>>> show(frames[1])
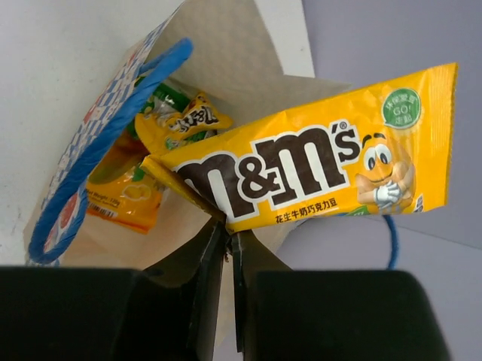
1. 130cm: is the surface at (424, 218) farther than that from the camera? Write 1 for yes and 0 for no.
0
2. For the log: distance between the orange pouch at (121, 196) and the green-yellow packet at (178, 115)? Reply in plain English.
Best guess: 12.1cm.
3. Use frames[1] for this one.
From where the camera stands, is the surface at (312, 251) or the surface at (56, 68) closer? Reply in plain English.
The surface at (56, 68) is nearer the lens.
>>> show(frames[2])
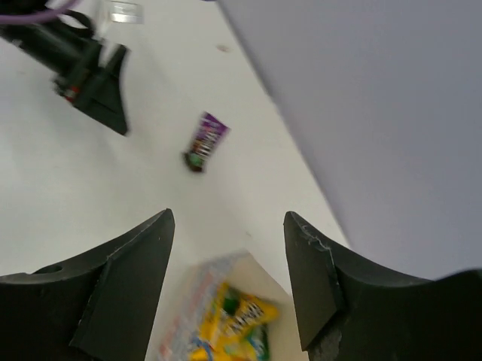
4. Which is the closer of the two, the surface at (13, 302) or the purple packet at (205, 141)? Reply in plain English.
the surface at (13, 302)
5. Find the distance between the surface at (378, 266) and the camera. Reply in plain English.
I'd estimate 8.2cm.
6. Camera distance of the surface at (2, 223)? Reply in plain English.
46.1cm or so.
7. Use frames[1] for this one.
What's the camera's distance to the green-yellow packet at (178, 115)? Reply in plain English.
Close to 35.9cm.
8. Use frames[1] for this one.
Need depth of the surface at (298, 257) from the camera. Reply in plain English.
Approximately 61.2cm.
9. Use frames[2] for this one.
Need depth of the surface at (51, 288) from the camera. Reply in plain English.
5.5cm, roughly.
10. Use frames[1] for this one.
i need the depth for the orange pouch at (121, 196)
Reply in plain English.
Maybe 35.9cm.
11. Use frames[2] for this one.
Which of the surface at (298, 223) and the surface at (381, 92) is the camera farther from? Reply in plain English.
The surface at (381, 92) is more distant.
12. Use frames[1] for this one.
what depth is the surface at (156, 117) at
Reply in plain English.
Estimated at 35.5cm.
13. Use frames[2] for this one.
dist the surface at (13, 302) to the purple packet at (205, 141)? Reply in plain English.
My estimate is 60.7cm.
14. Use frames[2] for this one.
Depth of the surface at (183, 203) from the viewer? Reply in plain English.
It's about 58.1cm away.
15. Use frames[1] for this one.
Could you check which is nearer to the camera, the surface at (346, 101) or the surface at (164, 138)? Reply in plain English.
The surface at (346, 101) is the nearer one.
